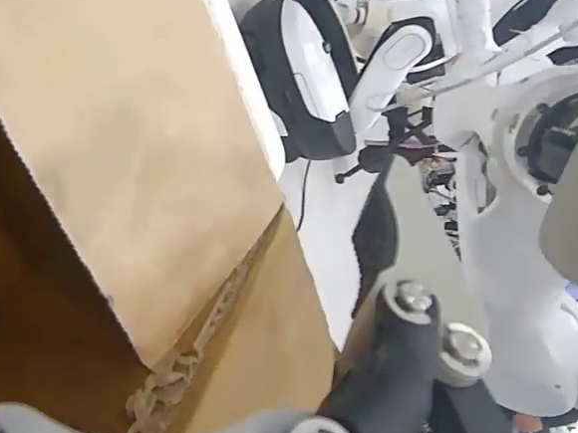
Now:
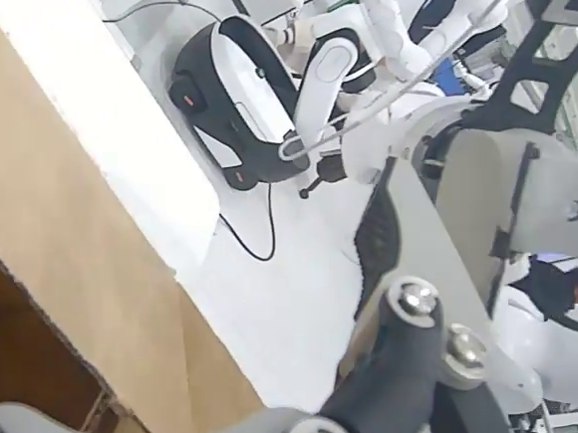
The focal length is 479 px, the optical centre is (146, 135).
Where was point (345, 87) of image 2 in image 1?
[410, 77]
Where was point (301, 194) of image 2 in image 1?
[337, 178]
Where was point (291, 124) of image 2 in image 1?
[346, 106]
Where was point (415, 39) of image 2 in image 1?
[498, 40]
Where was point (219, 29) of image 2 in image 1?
out of view
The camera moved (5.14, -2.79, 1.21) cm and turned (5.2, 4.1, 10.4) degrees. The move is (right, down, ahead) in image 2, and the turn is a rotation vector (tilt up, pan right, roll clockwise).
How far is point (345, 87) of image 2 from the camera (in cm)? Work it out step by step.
Match in image 1: (410, 77)
Lens distortion: small
Corrected for the turn = (410, 77) rotated by (-5.2, -4.1, -10.4) degrees = (354, 80)
Shift in x = 354 - 345 = 9 px, too small to triangulate
Depth by eye ≈ 191.8 cm
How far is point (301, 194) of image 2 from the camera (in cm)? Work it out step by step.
Match in image 1: (337, 178)
Lens distortion: small
Corrected for the turn = (337, 178) rotated by (-5.2, -4.1, -10.4) degrees = (308, 189)
Shift in x = 308 - 301 = 7 px, too small to triangulate
Depth by eye ≈ 275.4 cm
